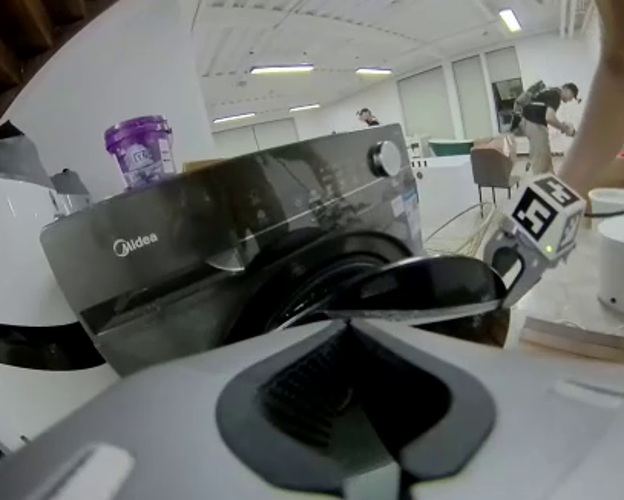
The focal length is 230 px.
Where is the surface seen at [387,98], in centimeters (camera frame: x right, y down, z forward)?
(184.0, -374.5, 478.3)

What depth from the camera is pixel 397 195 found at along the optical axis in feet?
1.337

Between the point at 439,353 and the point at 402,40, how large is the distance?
4.710 m

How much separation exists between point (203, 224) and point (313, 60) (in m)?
4.454

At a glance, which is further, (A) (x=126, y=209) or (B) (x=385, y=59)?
(B) (x=385, y=59)

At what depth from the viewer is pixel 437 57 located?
352.3cm

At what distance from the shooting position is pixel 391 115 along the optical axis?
4.926 meters

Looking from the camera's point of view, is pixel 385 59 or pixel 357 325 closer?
pixel 357 325

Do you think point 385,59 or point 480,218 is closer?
point 480,218

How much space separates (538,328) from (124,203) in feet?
5.178

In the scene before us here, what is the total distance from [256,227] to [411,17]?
12.959 feet

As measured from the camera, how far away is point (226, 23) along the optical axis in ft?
5.858

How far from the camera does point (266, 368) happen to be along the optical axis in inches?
3.00

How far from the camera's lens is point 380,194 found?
38.0 cm

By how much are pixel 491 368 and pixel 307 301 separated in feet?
0.974

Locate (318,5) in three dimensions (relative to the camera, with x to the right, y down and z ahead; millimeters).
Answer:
(-12, -2743, 1748)

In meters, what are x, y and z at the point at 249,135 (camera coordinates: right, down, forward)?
(-1.711, -2.936, 5.528)

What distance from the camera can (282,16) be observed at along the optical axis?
1868 millimetres

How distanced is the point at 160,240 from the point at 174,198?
44mm

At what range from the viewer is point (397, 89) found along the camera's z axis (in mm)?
4560

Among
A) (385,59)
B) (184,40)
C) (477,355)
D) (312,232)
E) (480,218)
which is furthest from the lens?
(385,59)

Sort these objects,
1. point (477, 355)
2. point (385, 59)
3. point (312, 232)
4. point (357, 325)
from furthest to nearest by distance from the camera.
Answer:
point (385, 59)
point (312, 232)
point (357, 325)
point (477, 355)

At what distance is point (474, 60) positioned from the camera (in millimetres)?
3144
